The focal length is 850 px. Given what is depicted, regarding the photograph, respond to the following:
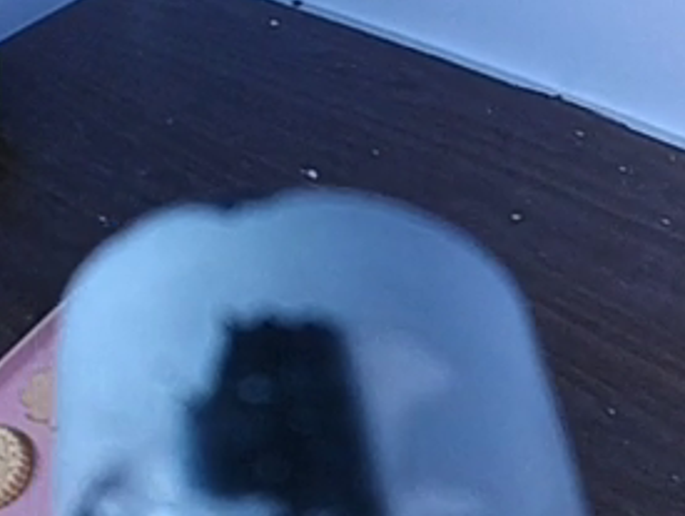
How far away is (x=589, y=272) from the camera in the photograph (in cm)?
48.7

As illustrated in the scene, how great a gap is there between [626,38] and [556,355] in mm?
265

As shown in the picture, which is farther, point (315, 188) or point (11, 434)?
point (315, 188)

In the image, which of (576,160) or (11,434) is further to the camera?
(576,160)

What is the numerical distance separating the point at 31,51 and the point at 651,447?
0.593 m

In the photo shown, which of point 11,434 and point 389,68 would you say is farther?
point 389,68

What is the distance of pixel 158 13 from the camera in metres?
0.740

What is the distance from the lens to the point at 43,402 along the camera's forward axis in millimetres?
416

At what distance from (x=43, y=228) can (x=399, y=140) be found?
0.825 feet

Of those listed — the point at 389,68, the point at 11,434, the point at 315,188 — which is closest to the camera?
the point at 11,434

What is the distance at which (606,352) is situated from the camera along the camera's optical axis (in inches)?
17.50

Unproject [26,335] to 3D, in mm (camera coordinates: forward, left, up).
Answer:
(468, 184, -47)

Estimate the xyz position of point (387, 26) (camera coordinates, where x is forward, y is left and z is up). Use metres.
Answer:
(0.715, -0.038, 0.201)

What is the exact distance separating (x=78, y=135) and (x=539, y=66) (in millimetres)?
360

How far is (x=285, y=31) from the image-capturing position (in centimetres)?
70.8

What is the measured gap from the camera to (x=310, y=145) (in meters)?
0.586

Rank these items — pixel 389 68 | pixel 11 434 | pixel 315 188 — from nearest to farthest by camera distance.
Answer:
pixel 11 434 → pixel 315 188 → pixel 389 68

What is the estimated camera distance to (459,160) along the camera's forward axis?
0.569 metres

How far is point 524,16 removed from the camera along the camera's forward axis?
62.2 centimetres

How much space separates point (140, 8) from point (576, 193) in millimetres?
445

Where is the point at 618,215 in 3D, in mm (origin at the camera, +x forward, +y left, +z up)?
(524, -178, 26)

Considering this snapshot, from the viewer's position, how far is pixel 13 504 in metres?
0.385

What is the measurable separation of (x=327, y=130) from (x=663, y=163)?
240 mm
